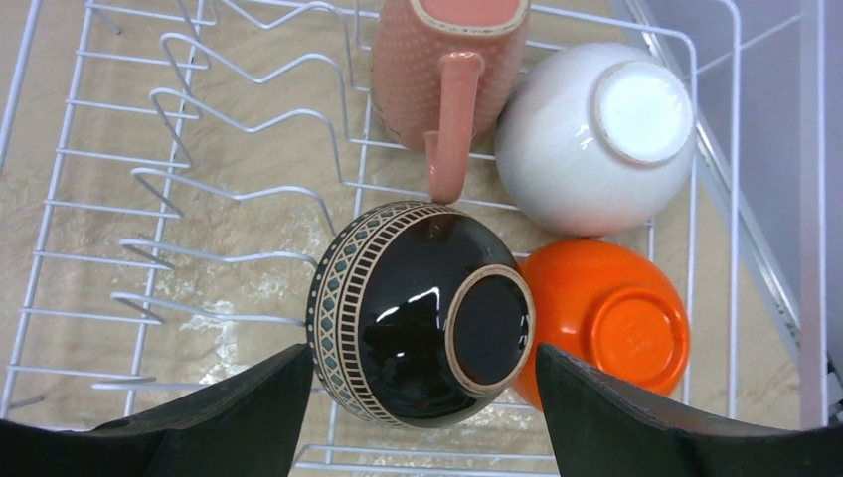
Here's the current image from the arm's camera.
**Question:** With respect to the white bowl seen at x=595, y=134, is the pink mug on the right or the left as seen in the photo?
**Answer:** left

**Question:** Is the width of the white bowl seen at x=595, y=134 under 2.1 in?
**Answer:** no

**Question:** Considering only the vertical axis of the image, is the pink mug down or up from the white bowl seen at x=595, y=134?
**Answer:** up

